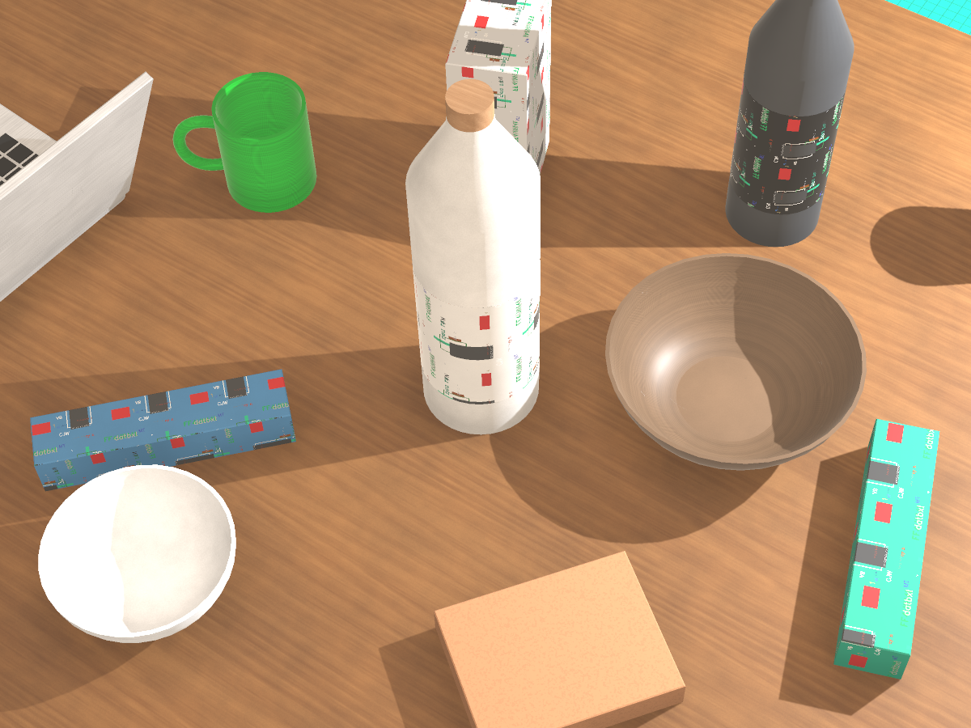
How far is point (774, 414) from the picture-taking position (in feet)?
4.211

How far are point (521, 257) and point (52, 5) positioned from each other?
0.652 metres

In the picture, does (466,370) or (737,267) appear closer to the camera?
(466,370)

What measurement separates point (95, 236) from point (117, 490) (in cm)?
26.9

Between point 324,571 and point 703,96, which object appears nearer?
point 324,571

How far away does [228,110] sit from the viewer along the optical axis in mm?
1396

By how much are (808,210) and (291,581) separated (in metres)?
0.499

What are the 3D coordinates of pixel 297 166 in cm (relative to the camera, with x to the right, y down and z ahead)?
(-15.1, -15.9, 138.6)

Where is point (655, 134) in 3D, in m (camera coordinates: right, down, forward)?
(0.143, -0.194, 1.456)

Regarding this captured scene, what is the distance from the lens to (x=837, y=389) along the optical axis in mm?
1262

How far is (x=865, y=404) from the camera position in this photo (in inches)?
50.87

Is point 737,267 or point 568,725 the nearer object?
point 568,725

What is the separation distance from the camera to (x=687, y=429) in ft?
4.188

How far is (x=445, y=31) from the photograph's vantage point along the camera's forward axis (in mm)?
1534

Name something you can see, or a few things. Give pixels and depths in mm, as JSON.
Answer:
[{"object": "box", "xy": [888, 550], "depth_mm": 1176}, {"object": "bowl", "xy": [137, 553], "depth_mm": 1226}]

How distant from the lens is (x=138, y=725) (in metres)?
1.153

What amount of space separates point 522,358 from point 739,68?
420 mm

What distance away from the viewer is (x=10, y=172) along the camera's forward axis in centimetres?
143.0
